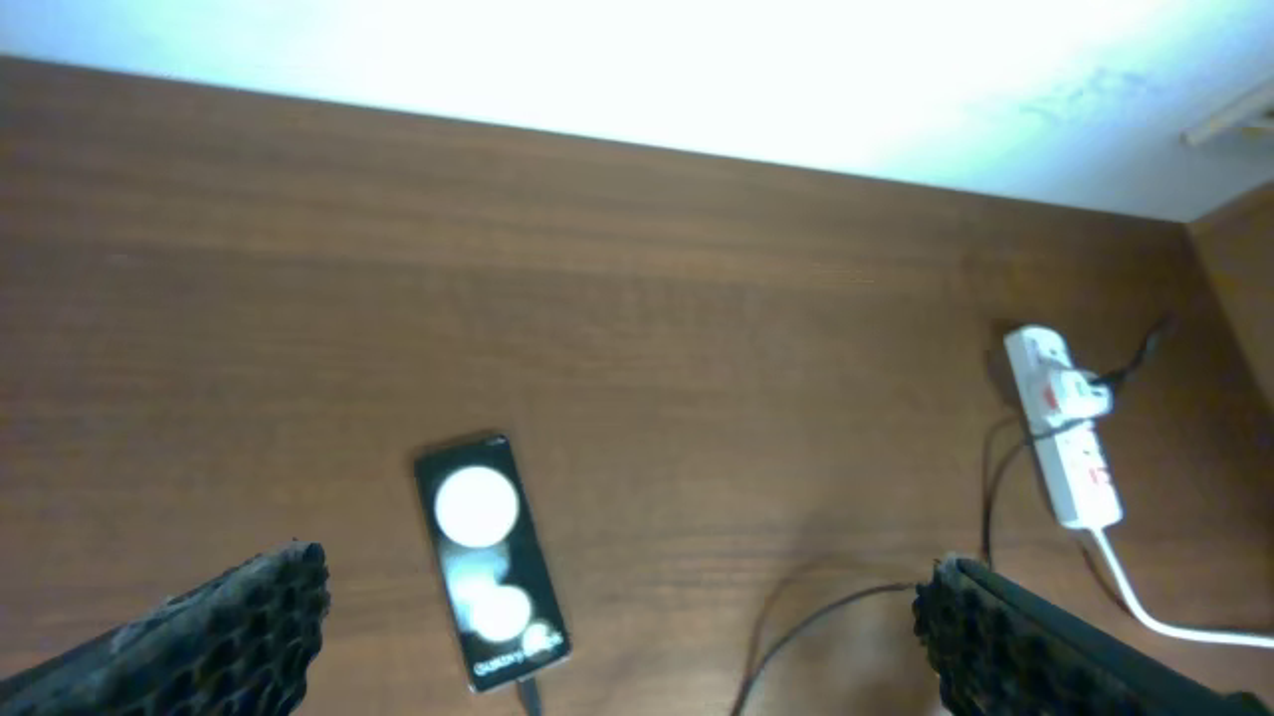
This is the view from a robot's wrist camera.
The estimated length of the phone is 167 mm.
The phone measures 69 mm across.
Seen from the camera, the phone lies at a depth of 444 mm.
